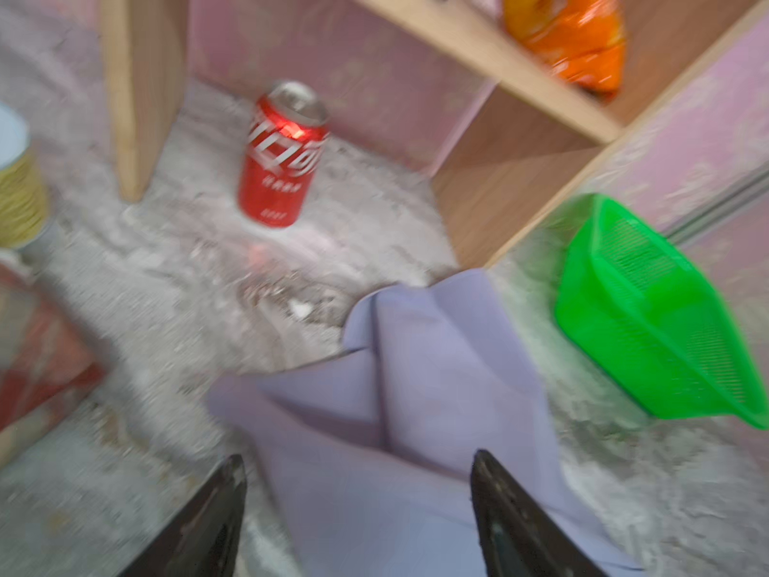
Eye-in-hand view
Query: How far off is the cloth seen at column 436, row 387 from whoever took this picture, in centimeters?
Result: approximately 27.6 centimeters
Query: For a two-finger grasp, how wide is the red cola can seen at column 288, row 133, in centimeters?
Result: approximately 6.0 centimeters
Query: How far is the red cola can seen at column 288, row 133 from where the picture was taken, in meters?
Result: approximately 0.258 meters
